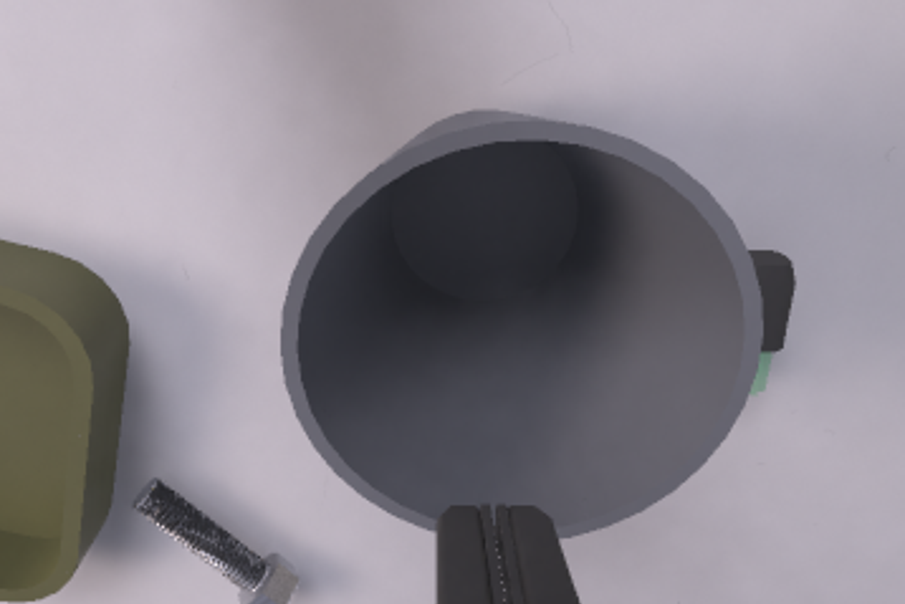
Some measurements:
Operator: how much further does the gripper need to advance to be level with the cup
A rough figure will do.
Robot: Close to 106 millimetres.
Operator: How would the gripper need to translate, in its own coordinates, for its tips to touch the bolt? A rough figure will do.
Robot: It needs 70 millimetres left, 124 millimetres down and 112 millimetres forward.
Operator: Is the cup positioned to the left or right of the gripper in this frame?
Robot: Right, that's it.
